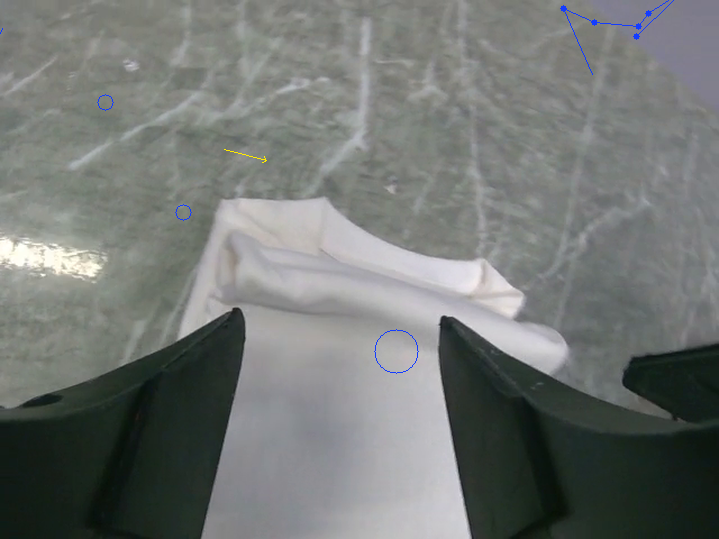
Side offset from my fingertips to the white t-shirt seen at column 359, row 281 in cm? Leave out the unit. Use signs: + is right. 0.6
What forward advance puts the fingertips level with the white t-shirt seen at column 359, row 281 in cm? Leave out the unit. 6.9
